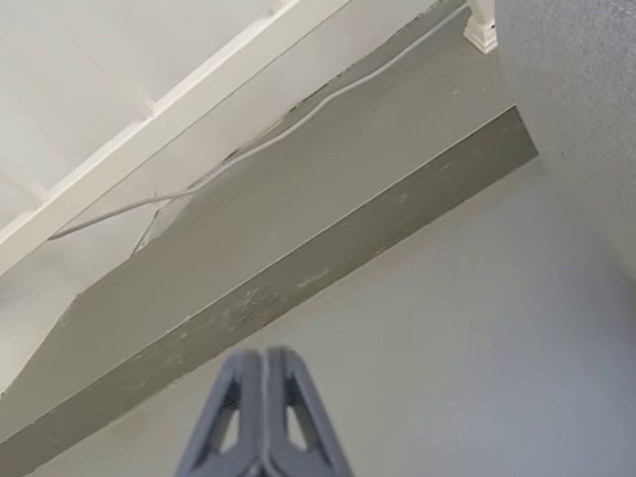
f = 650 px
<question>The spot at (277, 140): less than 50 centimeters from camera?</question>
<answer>No.</answer>
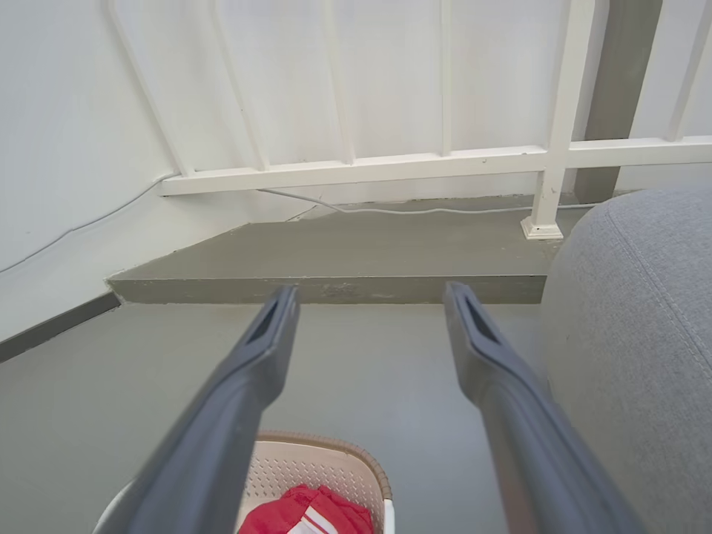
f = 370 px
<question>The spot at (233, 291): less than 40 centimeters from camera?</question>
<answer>No.</answer>
